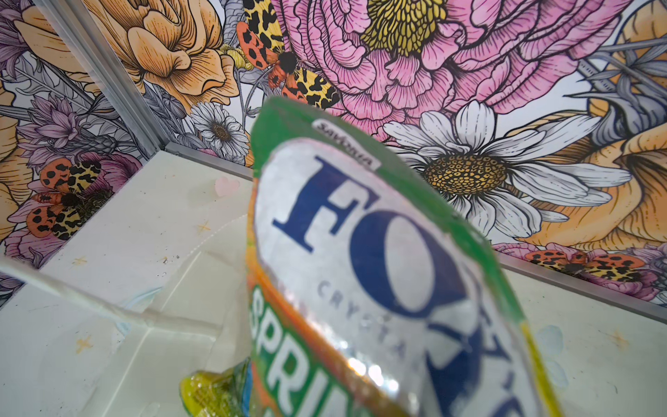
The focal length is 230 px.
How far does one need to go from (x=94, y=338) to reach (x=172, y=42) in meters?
0.425

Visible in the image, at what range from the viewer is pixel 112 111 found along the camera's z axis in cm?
46.6

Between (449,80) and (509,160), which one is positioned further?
(509,160)

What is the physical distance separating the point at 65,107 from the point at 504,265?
0.814 metres

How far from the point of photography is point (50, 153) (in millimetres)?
397

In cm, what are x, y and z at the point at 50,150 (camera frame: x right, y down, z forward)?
(-46.8, -11.4, 39.6)

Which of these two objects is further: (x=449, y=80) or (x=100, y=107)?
(x=100, y=107)

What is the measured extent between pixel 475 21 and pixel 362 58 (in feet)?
0.371

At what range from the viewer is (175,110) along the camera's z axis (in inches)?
18.65

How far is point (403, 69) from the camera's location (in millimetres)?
270

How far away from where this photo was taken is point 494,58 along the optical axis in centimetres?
23.3

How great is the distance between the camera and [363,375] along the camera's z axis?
5.1 cm

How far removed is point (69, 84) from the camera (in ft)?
1.294

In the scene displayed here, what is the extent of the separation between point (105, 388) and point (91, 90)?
0.550m

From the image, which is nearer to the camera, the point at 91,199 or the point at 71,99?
the point at 71,99

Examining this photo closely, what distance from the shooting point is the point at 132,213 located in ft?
1.442

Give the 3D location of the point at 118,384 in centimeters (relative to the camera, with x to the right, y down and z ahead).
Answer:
(-8.9, 6.5, 9.9)
